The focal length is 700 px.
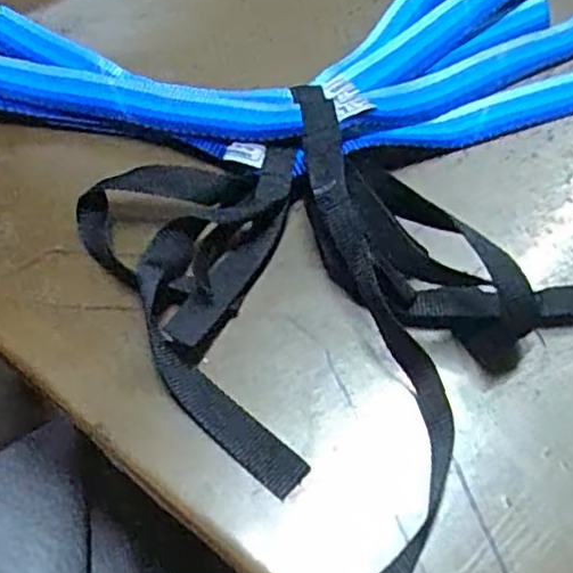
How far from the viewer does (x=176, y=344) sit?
0.296 meters

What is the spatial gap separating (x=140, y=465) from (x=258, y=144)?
6.21 inches

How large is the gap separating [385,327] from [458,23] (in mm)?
192

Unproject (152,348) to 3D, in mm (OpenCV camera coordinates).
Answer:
(-57, 26, 296)

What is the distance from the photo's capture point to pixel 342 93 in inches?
13.69

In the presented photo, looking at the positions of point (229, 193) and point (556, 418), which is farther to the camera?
point (229, 193)

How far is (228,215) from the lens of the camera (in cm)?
31.9

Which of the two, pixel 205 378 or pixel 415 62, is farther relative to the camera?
pixel 415 62

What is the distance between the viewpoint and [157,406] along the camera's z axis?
0.938 ft

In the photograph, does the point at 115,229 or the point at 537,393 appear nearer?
the point at 537,393

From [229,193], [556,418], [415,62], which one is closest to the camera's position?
[556,418]

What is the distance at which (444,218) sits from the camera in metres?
0.284

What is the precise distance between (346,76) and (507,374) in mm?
173

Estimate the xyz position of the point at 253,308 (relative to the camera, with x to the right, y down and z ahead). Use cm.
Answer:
(-1.4, 0.9, 30.4)

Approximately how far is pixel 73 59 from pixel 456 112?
8.09 inches

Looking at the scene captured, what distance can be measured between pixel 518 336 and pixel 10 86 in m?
0.295

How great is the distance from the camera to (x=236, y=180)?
1.074ft

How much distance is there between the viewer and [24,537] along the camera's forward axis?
0.403 m

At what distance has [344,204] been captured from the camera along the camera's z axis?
0.294 meters

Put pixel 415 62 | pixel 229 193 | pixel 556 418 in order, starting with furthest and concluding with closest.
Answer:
pixel 415 62
pixel 229 193
pixel 556 418

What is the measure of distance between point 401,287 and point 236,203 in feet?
0.282

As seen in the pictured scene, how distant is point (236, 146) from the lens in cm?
34.0

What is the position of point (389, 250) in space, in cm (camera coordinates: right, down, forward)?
(4.3, -1.5, 29.2)
